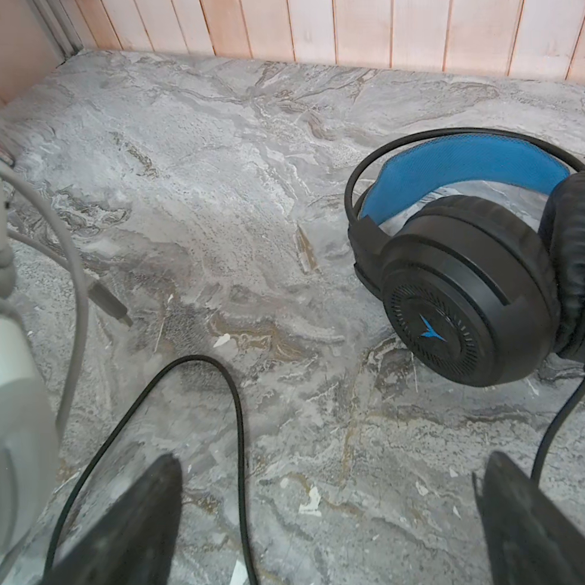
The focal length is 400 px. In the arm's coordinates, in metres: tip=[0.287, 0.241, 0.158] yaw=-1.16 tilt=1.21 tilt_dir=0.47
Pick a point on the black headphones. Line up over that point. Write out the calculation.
Black headphones: pixel (494, 294)
Going straight down, the gripper lands at: (366, 560)
Error right in the image ≈ 0.070 m
Error up in the image ≈ 0.082 m
Image right, in the arm's axes = (cos(yaw), sin(yaw)) = (cos(-1.16), sin(-1.16)) = (0.399, -0.917)
Image up, in the arm's axes = (-sin(yaw), cos(yaw)) = (0.917, 0.399)
Move = error right × image right + error up × image up = 0.070 × (0.399, -0.917) + 0.082 × (0.917, 0.399) = (0.103, -0.031) m
Goal = tip + move = (0.287, 0.241) + (0.103, -0.031) = (0.390, 0.210) m
Length of the move = √(0.103² + (-0.031)²) = 0.108 m
Lined up to begin with (within 0.02 m)? 0.108 ≥ 0.02, so no
